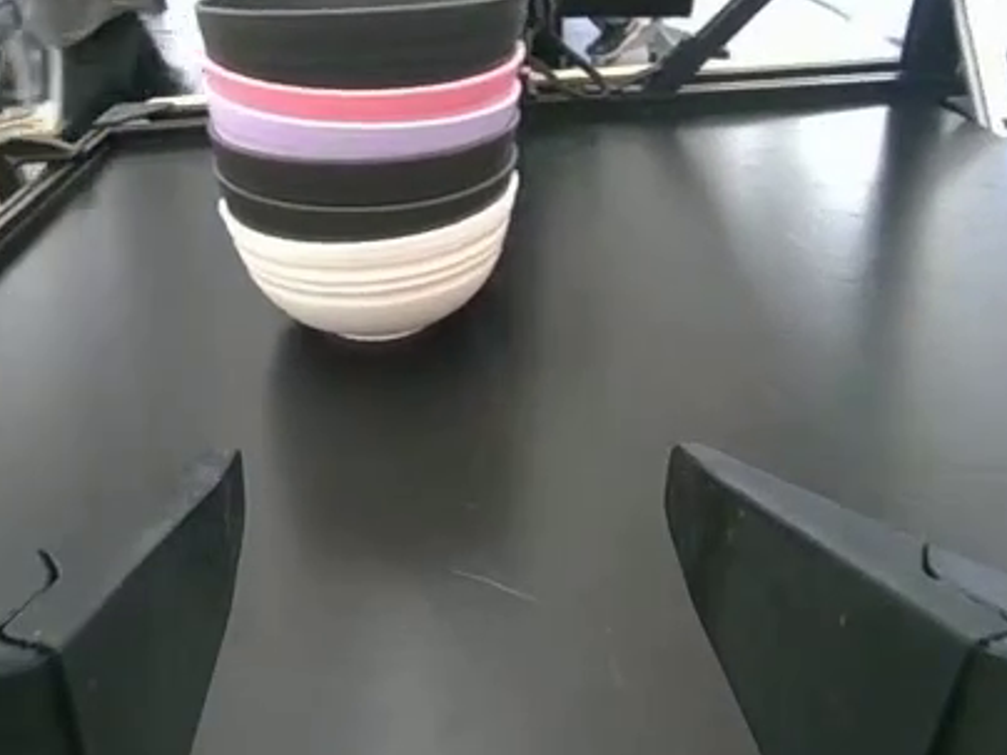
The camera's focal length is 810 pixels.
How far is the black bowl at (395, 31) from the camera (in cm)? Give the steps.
Real span ~ 13.3 cm
Edge pixels: (204, 44), (523, 25)
Apparent span = sqrt((523 - 204)**2 + (44 - 25)**2) = 320 px
Depth = focal length * real span / apparent span = 810 * 13.3 / 320 = 33.7 cm
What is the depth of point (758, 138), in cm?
62.3
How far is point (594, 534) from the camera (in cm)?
29.3
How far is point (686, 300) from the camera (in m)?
0.428
